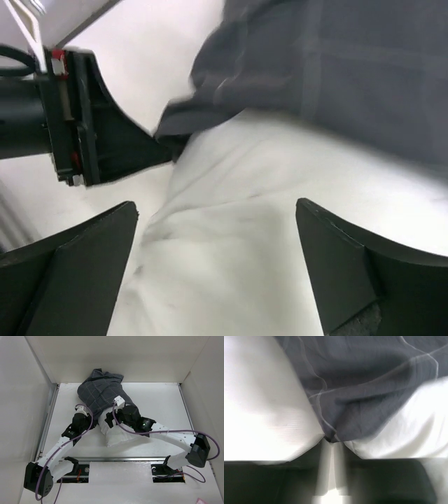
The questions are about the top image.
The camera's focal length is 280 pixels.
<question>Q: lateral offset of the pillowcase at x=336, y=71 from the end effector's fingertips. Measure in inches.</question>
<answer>Right by 3.4 inches</answer>
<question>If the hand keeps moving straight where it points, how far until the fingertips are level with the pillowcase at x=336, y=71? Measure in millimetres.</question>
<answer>104 millimetres</answer>
